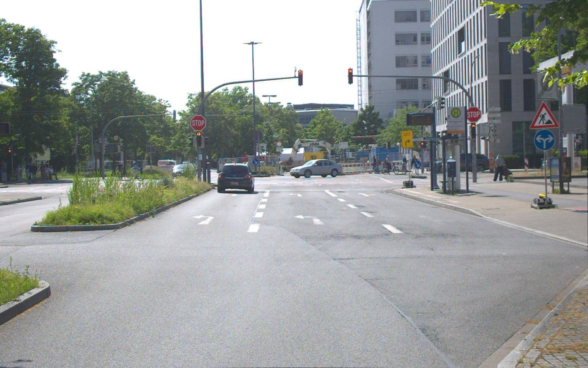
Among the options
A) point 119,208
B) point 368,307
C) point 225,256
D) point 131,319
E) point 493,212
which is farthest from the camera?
point 493,212

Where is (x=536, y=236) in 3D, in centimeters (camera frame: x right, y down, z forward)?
(500, 114, 2151)

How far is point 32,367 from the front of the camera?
7.69 meters

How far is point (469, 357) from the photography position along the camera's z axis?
26.9 ft

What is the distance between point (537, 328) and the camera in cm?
955

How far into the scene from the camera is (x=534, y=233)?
22540 millimetres

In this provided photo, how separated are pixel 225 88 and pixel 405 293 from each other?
48126 mm

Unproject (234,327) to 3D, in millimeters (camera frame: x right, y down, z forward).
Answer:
(-528, 1343, 9648)

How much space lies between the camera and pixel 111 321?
9.95m

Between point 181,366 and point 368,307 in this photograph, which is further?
point 368,307

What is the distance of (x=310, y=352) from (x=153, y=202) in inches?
802

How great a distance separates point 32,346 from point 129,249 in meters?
9.61

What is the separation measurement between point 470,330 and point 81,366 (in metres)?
3.57

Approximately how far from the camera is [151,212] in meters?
28.0

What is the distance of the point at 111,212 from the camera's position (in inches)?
928

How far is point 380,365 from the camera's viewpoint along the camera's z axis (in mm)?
7786

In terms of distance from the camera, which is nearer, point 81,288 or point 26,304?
point 26,304

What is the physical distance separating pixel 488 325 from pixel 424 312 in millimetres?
1133

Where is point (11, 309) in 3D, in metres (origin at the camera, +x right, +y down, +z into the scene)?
(-2.65, 1.21, 9.91)

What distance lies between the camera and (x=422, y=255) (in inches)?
678

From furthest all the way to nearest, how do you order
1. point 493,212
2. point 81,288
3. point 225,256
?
point 493,212, point 225,256, point 81,288

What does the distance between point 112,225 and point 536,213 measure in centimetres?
1206

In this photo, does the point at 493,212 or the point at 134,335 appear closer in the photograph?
the point at 134,335
